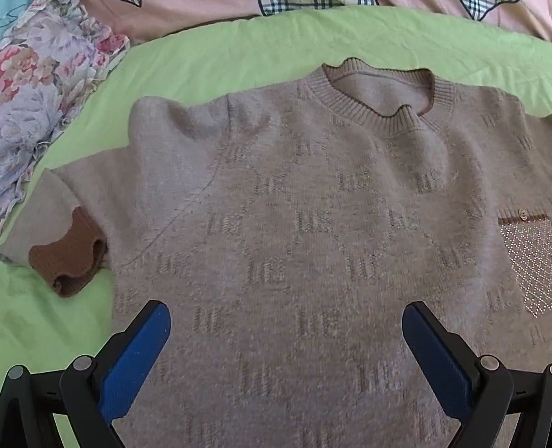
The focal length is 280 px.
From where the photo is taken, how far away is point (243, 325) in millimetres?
165

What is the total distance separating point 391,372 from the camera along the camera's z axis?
136 mm

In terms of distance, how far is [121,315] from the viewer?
171mm

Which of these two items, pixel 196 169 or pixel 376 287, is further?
pixel 196 169

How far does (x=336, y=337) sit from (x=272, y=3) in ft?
1.60

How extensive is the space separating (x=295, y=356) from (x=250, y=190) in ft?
0.42

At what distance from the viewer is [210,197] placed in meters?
0.22

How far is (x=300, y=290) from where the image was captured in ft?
0.57

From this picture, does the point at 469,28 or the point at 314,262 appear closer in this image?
the point at 314,262

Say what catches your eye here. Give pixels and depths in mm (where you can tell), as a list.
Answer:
- floral pillow [18, 111]
- taupe knit sweater [337, 226]: 194 mm
- green sheet [245, 48]: 336 mm
- brown cuff [67, 261]: 187 mm

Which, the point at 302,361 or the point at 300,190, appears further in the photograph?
the point at 300,190

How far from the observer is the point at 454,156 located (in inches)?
8.29

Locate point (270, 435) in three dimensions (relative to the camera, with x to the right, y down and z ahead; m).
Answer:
(-0.005, 0.119, 0.125)

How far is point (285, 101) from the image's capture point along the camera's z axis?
264 millimetres

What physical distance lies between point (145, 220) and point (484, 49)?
52.4cm

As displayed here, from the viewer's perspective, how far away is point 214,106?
9.68 inches

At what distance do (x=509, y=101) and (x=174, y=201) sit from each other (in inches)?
14.66

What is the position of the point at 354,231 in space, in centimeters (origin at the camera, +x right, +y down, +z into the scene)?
(5.4, 0.6, 19.0)
